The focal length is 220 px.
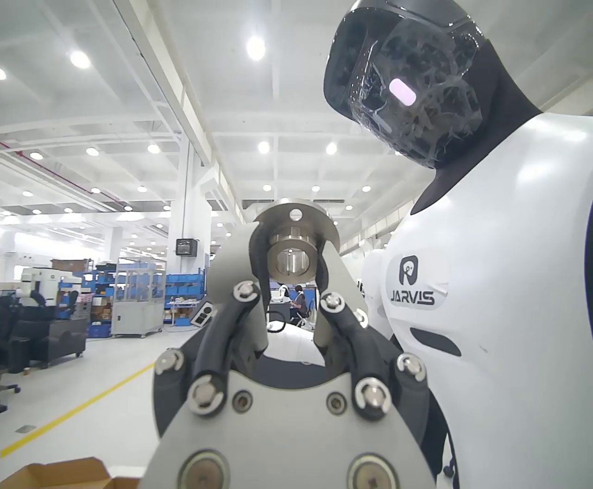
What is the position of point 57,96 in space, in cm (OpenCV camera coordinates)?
(-447.7, -292.5, 379.7)

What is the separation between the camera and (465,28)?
215mm

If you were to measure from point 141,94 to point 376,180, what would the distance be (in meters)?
6.309

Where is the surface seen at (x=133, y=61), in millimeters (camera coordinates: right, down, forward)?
(-2572, -3080, 3388)

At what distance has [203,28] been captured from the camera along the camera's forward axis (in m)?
3.281

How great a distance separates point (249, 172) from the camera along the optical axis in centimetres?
679.1

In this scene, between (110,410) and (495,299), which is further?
(110,410)

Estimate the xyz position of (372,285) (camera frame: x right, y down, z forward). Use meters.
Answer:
(0.185, 0.083, 0.488)

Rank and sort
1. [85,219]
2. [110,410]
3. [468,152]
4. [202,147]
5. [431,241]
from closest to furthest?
1. [431,241]
2. [468,152]
3. [110,410]
4. [202,147]
5. [85,219]

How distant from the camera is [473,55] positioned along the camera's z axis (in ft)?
0.697

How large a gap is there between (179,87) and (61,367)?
16.612ft

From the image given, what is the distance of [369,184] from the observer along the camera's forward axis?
7.102 m

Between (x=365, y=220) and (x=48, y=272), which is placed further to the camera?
(x=365, y=220)

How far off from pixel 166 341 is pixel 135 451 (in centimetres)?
350.2

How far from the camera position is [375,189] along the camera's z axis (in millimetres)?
7284

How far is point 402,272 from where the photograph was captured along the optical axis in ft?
0.801

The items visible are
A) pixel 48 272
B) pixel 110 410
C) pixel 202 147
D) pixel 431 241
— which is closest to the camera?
pixel 431 241

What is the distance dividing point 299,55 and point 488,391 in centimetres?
495.1

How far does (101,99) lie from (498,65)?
6.045 m

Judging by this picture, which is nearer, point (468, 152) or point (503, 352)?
point (503, 352)

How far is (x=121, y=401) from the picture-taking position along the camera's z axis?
2258 mm

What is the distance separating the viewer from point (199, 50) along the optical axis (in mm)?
3602

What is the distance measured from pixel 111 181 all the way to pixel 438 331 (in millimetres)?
8296
